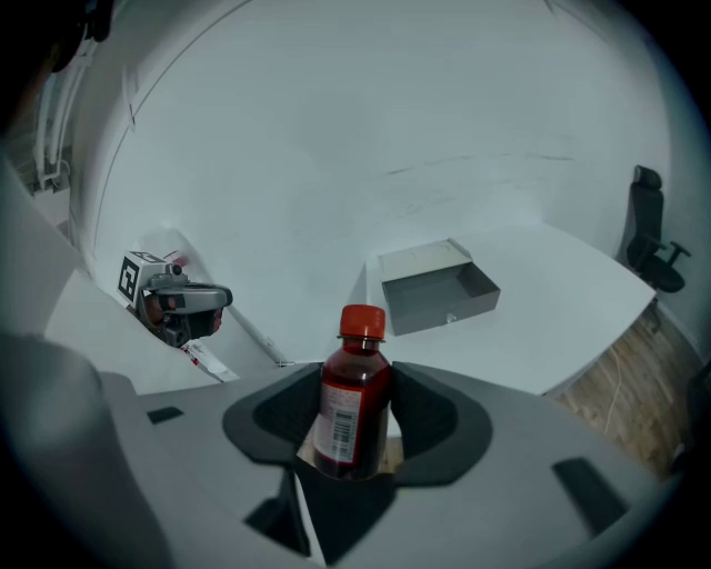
depth at the bottle at (352, 405) ... 8cm
the spot at (447, 317) depth value ... 30cm
the spot at (378, 287) depth from viewpoint ... 50cm
the spot at (438, 171) depth value ... 48cm
the spot at (413, 325) z distance from camera ... 31cm
